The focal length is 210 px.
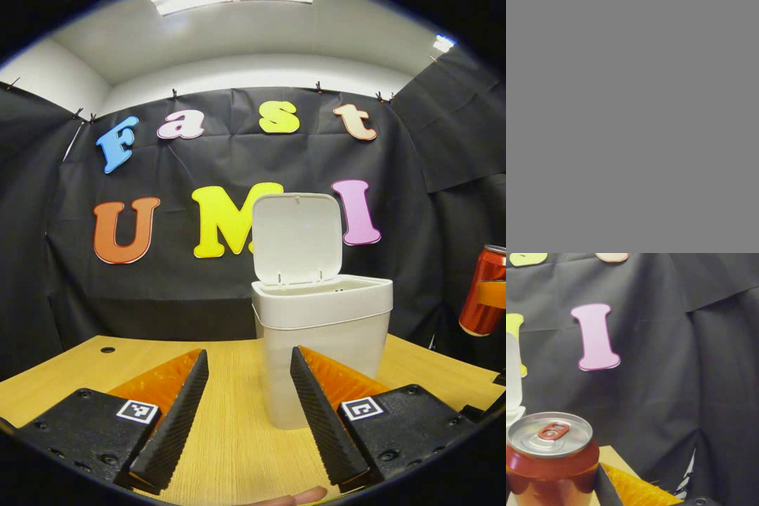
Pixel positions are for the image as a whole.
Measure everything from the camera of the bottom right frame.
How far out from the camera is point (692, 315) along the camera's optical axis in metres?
0.86

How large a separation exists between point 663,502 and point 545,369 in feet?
2.46

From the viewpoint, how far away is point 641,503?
83 mm

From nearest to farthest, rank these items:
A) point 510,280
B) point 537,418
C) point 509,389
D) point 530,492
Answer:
point 530,492, point 537,418, point 509,389, point 510,280

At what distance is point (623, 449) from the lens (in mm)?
839

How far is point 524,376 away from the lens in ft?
2.33

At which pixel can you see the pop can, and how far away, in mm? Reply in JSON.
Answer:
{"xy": [551, 478], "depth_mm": 87}

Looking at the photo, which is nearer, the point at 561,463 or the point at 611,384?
the point at 561,463

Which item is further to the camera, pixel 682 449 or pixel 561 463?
pixel 682 449

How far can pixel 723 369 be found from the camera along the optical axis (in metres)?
0.75

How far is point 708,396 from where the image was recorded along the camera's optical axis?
82.9 cm

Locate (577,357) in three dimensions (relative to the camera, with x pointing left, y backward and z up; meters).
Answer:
(0.210, -0.759, 0.097)

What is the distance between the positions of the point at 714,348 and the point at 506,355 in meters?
0.74

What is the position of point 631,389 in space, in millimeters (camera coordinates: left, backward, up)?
(3, -838, -45)

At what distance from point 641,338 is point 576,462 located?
787 mm

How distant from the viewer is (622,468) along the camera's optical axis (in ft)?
2.15

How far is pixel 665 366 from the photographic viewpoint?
867mm

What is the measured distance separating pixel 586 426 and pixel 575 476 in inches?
1.40
